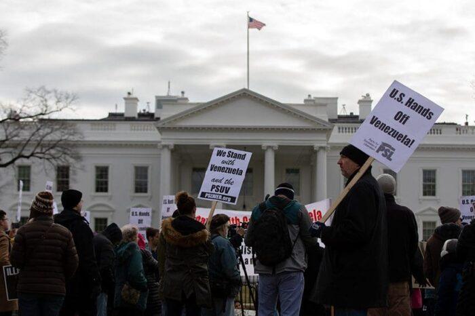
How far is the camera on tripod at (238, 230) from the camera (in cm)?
1150.4
